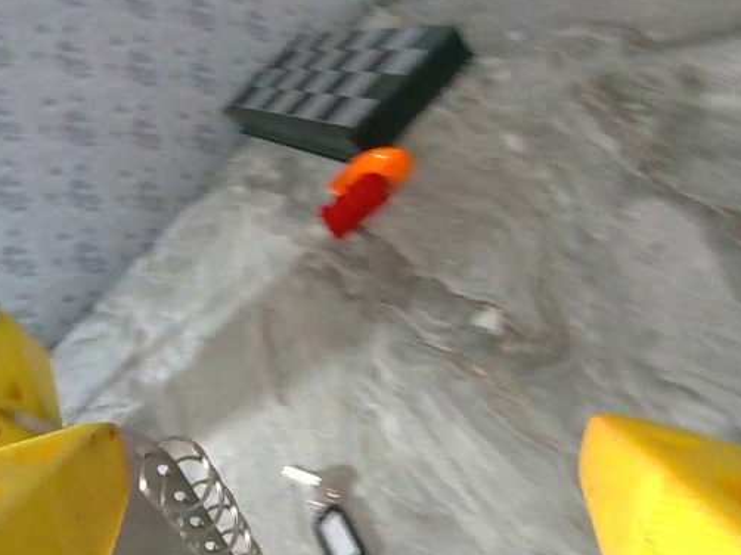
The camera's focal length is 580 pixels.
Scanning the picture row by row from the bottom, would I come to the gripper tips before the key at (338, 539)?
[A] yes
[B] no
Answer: [B]
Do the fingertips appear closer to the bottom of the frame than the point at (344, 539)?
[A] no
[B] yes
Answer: [A]
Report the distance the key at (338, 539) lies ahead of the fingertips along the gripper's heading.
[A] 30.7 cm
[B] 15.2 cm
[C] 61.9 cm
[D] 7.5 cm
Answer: [B]
